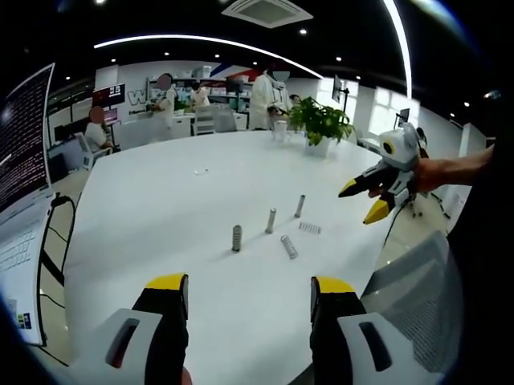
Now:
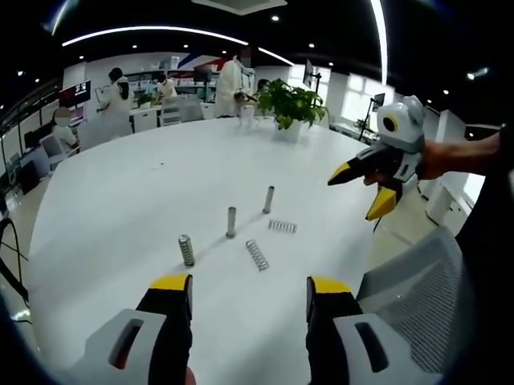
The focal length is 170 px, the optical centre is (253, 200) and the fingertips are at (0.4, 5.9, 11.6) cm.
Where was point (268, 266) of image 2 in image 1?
[298, 256]
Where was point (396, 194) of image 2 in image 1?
[388, 204]
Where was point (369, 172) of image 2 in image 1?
[373, 186]
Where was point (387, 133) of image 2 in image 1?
[387, 155]
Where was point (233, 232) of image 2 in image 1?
[271, 229]
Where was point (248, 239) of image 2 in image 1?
[283, 234]
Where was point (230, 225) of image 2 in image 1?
[270, 223]
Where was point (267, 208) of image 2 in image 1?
[298, 213]
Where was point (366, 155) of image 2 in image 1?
[370, 173]
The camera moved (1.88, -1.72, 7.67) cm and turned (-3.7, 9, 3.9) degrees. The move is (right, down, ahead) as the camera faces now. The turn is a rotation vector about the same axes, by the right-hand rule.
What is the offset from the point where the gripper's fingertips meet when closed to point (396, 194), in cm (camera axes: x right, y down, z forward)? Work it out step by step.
Same point in image 1: (388, 204)
Lens distortion: too large to triangulate
Depth by eye ≈ 15.5 cm
Right of the camera ≈ 17.7 cm
Down from the camera ≈ -0.7 cm
From the fingertips = (right, down, depth) − fingertips = (17.7, -0.7, 15.5) − (0.4, 5.9, 11.6) = (17.3, -6.6, 3.9) cm
Would closing now pinch that exact spot? no
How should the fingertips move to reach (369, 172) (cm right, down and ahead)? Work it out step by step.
Same point in image 1: (373, 186)
Lens distortion: too large to triangulate
Depth by eye ≈ 23.3 cm
Right of the camera ≈ 19.5 cm
Down from the camera ≈ -4.8 cm
From the fingertips = (right, down, depth) − fingertips = (19.5, -4.8, 23.3) − (0.4, 5.9, 11.6) = (19.1, -10.7, 11.7) cm
Would closing now pinch that exact spot? no
